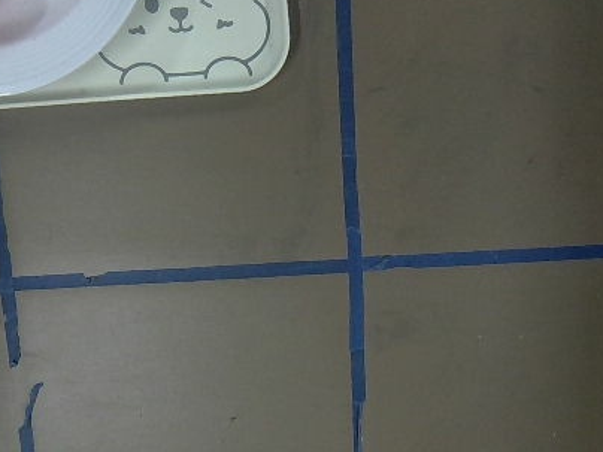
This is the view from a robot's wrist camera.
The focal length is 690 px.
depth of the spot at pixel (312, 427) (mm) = 507
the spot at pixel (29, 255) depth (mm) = 482
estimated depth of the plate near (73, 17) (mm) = 464
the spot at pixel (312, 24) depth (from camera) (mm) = 466
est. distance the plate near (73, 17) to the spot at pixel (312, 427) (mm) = 328
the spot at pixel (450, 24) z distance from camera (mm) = 466
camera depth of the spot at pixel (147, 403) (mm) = 499
